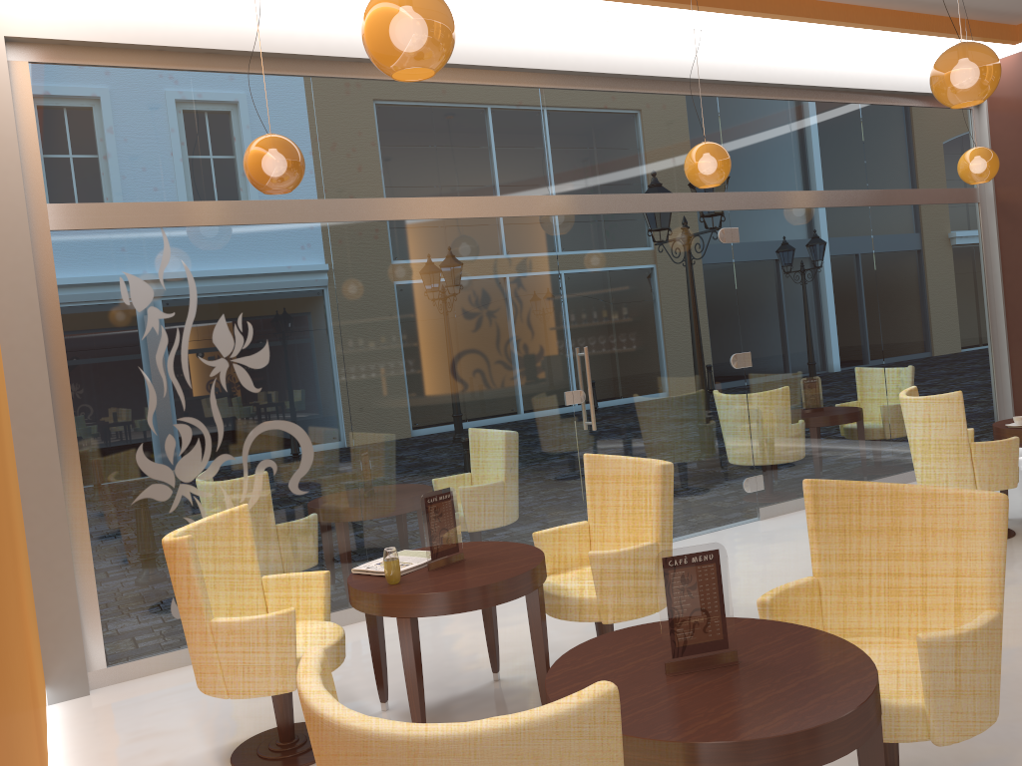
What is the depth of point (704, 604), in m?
2.383
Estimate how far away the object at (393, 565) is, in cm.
368.8
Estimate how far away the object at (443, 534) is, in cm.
390.4
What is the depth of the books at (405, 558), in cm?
399.0
